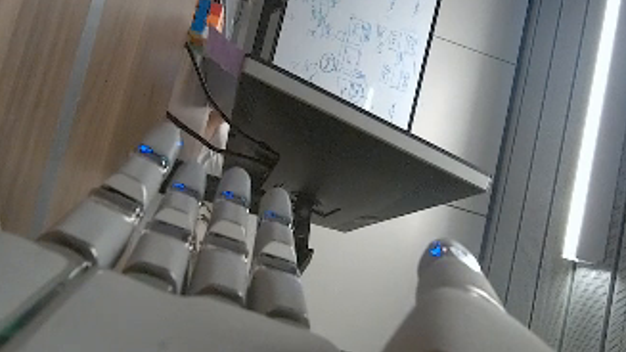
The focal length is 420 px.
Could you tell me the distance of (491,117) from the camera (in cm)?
264.0

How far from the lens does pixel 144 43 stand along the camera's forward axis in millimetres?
362

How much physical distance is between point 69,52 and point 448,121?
2566 mm

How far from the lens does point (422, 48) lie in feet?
6.994

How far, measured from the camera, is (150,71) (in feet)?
1.307

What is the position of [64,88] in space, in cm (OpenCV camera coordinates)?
(-14.1, -4.5, 23.9)

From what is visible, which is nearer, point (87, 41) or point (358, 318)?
point (87, 41)

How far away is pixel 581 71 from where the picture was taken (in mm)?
2098

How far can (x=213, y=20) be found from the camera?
24.74 inches

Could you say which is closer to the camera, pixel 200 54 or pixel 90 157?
pixel 90 157

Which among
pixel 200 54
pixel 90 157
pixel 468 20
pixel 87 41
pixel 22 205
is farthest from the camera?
pixel 468 20

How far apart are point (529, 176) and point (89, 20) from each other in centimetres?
236.4

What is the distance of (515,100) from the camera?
2.566 meters

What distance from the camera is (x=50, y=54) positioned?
0.215 m

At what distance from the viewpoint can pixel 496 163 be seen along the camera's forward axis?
257.2 centimetres

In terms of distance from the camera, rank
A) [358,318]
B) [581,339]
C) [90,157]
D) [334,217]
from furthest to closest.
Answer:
1. [358,318]
2. [581,339]
3. [334,217]
4. [90,157]

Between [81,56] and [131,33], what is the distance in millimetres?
84

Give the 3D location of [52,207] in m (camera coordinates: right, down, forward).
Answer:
(-0.161, 0.018, 0.256)

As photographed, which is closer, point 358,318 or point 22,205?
point 22,205

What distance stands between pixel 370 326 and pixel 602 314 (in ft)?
3.547

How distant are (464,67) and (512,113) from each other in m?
0.381

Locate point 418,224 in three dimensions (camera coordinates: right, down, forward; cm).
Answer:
(59.3, 26.1, 240.9)

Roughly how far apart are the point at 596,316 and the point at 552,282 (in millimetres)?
274
